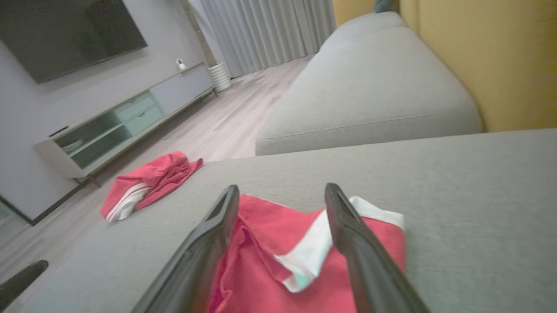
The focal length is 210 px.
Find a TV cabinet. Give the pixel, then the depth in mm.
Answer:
(126, 121), 2017 mm

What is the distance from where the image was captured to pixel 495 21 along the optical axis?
0.372 meters

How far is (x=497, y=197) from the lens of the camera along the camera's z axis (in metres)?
0.203

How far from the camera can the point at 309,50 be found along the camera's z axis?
3.411 meters

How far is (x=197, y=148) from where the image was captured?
1719 mm

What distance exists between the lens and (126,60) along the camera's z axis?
7.751ft

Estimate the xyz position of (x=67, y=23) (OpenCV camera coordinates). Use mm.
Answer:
(-1915, -1363, 1807)

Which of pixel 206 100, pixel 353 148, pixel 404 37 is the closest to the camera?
pixel 353 148

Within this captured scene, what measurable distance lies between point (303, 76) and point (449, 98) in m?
0.611

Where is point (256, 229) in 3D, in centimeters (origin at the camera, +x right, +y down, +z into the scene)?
(-2.0, 5.0, 19.1)

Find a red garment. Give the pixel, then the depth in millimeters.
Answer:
[270, 243], 173 millimeters

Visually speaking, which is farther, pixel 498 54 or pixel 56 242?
pixel 56 242

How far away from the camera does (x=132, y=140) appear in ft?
6.700

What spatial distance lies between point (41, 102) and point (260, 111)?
1.871 m

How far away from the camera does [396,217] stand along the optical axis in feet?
0.638

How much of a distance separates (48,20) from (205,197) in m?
2.638

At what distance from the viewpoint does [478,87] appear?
1.498ft

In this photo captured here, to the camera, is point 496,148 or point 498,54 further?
point 498,54

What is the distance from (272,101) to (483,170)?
1.964 meters
